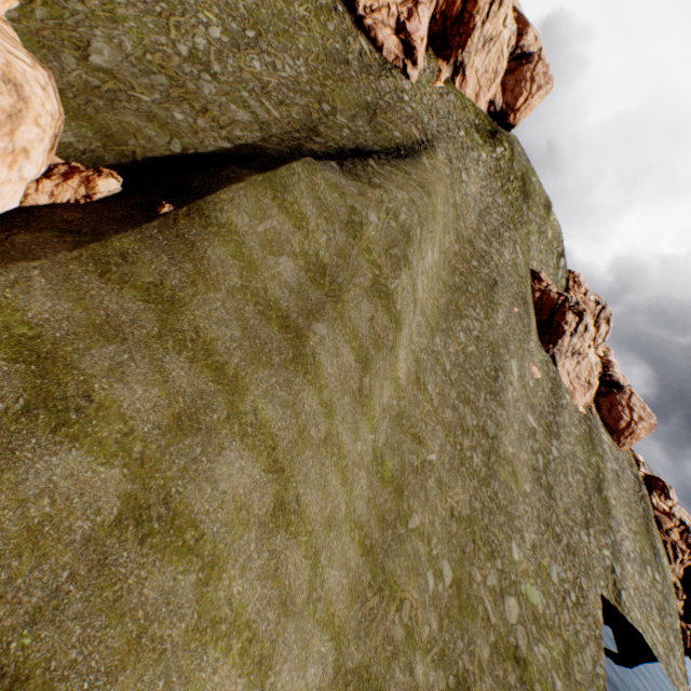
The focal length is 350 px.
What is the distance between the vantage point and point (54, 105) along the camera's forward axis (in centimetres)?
1096

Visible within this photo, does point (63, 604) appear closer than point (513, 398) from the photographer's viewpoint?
Yes

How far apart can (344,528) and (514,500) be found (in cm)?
1631

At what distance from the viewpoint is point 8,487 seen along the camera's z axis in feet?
21.7

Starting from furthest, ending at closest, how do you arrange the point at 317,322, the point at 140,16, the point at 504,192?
the point at 504,192, the point at 140,16, the point at 317,322

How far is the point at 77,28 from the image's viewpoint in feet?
58.1

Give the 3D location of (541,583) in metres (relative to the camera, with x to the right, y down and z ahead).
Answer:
(12.76, 15.50, 22.50)

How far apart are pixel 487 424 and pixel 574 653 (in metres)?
14.4

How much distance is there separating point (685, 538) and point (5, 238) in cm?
6715

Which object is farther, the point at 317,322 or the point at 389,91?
the point at 389,91

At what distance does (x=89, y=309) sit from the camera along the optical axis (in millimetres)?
8891

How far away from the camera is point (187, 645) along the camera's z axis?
25.2 feet

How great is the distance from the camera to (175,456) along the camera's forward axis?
8.75m

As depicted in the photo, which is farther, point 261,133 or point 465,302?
point 465,302

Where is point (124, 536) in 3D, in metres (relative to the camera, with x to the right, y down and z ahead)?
(-4.86, 4.19, 7.60)

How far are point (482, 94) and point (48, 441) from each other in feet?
191

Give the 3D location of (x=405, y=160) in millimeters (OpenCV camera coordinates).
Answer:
(4631, -14311, 26703)

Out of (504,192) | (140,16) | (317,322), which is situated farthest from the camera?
(504,192)

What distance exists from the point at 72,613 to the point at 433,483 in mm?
16685

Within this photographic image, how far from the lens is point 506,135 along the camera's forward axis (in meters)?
50.2

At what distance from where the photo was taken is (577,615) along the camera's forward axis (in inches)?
915

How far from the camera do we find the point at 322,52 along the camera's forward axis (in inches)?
1195

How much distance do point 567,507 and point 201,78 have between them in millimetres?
41094
